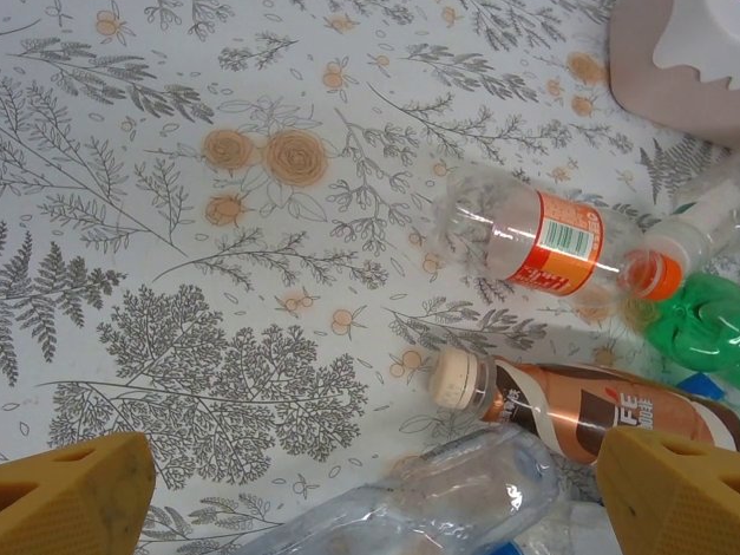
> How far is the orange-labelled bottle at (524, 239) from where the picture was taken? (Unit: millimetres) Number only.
257
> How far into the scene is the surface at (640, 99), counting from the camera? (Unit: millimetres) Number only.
364
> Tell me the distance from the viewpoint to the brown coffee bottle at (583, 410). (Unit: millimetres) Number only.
242
